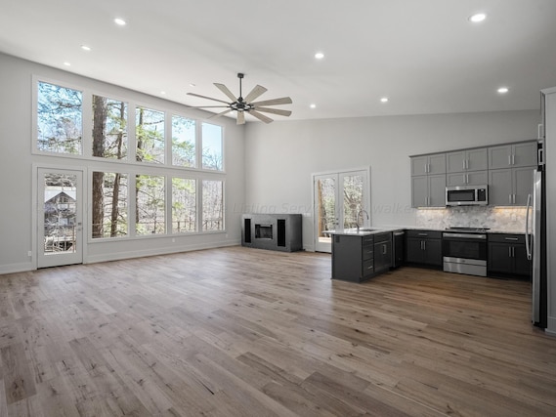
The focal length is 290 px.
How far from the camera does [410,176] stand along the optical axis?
631cm

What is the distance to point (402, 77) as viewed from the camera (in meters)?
4.43

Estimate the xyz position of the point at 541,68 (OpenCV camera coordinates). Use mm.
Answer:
(3310, -1752, 3634)

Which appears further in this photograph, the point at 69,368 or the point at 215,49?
the point at 215,49

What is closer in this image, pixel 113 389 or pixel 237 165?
pixel 113 389

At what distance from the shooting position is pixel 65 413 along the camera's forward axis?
67.5 inches

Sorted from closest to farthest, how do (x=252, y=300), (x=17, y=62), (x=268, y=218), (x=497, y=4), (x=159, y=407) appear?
(x=159, y=407) < (x=497, y=4) < (x=252, y=300) < (x=17, y=62) < (x=268, y=218)

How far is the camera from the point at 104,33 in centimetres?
448

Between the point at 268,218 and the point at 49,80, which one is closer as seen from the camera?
the point at 49,80

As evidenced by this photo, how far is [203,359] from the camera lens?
230cm

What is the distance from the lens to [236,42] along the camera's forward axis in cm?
410

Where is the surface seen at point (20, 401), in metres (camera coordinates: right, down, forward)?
(-1.59, 1.20, 1.83)

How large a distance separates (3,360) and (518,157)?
7.17m

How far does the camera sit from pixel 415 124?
6370 mm

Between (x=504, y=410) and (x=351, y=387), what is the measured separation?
865mm

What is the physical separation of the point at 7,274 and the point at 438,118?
8910 mm

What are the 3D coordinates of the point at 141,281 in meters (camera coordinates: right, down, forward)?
(-2.24, 1.20, 4.82)

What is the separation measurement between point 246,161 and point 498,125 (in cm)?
685

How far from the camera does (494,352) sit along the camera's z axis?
2379 millimetres

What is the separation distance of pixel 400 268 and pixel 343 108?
3639mm

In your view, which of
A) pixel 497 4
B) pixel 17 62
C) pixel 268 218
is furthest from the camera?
pixel 268 218

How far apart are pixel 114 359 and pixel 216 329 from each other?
88 centimetres

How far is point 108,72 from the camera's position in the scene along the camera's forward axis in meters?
6.11
